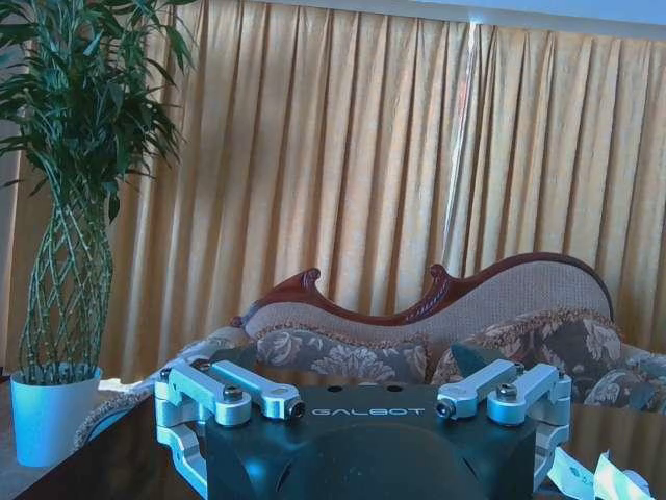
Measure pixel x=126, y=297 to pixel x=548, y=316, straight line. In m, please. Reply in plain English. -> Around 2.20 m.
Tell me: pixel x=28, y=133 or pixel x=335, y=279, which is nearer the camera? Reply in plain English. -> Pixel x=28, y=133 is nearer.
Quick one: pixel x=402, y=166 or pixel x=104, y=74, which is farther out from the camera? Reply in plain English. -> Pixel x=402, y=166, by depth.
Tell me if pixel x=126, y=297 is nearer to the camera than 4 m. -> yes
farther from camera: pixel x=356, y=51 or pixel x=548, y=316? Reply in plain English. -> pixel x=356, y=51
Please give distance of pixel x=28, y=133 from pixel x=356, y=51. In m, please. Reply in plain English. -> Looks like 1.67 m.
